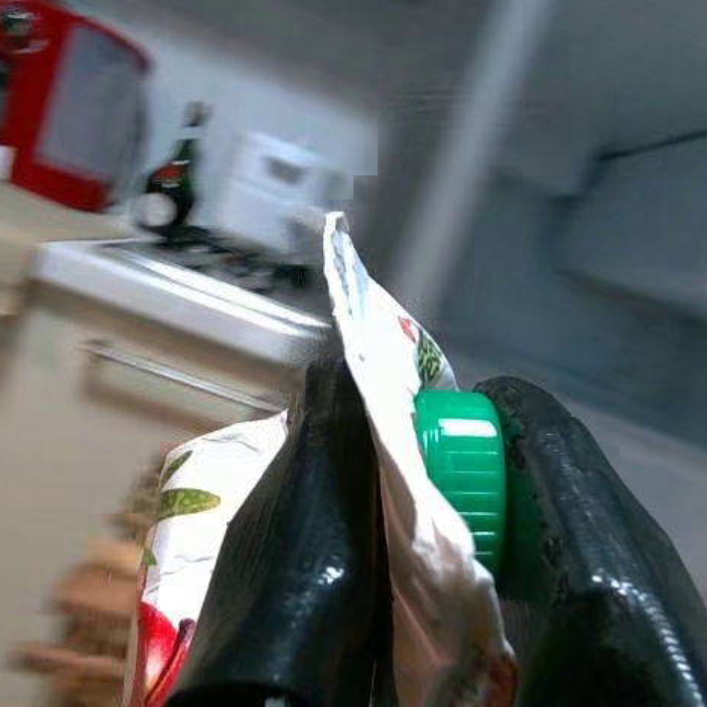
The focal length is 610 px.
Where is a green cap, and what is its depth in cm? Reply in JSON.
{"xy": [456, 423], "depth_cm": 7.5}
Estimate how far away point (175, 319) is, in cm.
63.0
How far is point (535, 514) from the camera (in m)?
0.065
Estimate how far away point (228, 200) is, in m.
0.922
